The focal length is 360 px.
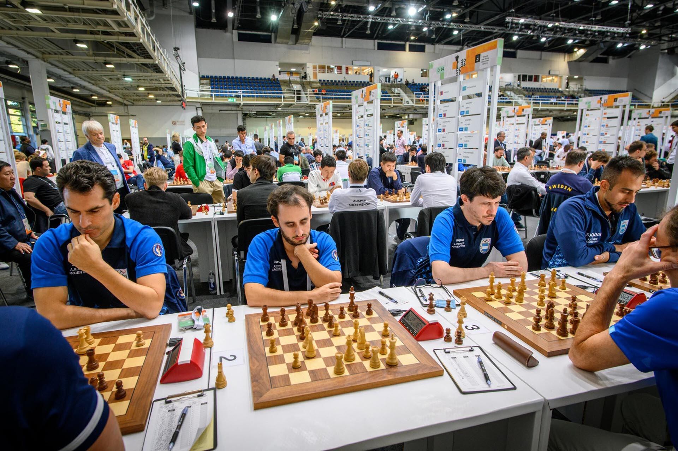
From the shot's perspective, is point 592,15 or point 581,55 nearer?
point 592,15

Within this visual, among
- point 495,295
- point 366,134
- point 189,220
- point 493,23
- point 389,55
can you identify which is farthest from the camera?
point 389,55

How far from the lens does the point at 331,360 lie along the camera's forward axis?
4.42ft

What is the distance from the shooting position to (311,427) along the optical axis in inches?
41.6

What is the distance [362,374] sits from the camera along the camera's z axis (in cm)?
126

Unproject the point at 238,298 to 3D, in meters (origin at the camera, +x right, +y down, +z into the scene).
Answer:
(-1.13, 0.81, 3.98)

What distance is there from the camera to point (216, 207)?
4.82 meters

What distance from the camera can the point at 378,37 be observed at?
23.9m

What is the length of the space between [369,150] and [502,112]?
29.9 feet

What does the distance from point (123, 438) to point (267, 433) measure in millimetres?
410

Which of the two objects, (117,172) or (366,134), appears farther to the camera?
(366,134)

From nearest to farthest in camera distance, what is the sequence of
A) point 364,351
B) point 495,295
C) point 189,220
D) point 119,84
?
point 364,351 < point 495,295 < point 189,220 < point 119,84

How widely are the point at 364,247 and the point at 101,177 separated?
2.69 metres

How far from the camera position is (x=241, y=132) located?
28.4 feet

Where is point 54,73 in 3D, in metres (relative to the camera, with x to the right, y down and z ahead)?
(-11.50, -6.14, 14.41)

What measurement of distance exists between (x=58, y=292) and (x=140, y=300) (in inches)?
15.3

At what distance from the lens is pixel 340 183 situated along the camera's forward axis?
20.1 ft

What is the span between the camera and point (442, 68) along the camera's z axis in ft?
18.7

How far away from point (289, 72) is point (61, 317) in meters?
24.4

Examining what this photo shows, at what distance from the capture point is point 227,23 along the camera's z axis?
68.8ft

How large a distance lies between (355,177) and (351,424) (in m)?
3.47

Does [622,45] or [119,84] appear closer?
[119,84]

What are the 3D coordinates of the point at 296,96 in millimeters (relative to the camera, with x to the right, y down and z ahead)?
(-2561, -7823, 21625)
